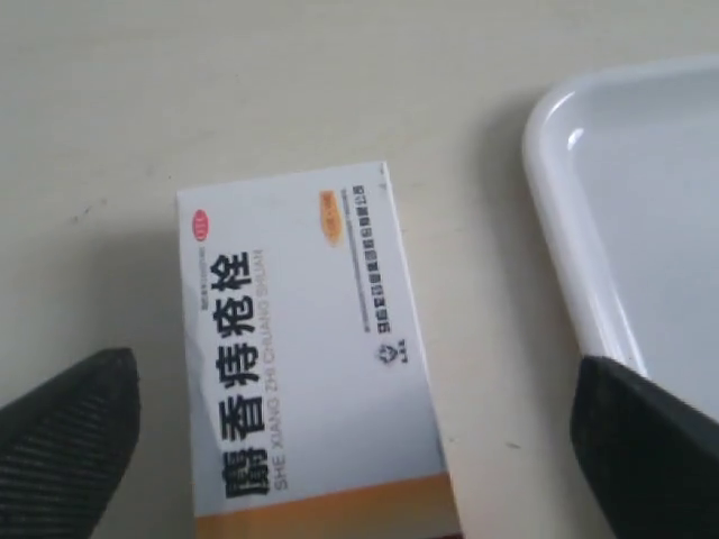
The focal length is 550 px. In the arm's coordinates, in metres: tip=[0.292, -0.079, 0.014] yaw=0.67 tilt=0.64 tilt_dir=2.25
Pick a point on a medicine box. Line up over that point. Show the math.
Medicine box: pixel (309, 359)
Going straight down, the gripper lands at: (364, 392)
Gap right in the image: about -0.012 m
Gap up in the image: about 0.007 m
Image right, in the arm's axes = (cos(yaw), sin(yaw)) = (cos(0.67), sin(0.67)) = (0.784, 0.621)
Image up, in the arm's axes = (-sin(yaw), cos(yaw)) = (-0.621, 0.784)
Move = gap right * image right + gap up * image up = -0.012 * (0.784, 0.621) + 0.007 * (-0.621, 0.784) = (-0.014, -0.002) m
Target = tip + move = (0.292, -0.079) + (-0.014, -0.002) = (0.278, -0.081) m
Length of the move = sqrt((-0.014)^2 + (-0.002)^2) = 0.014 m
Lined up already (within 0.02 m)? 0.014 < 0.02, so yes
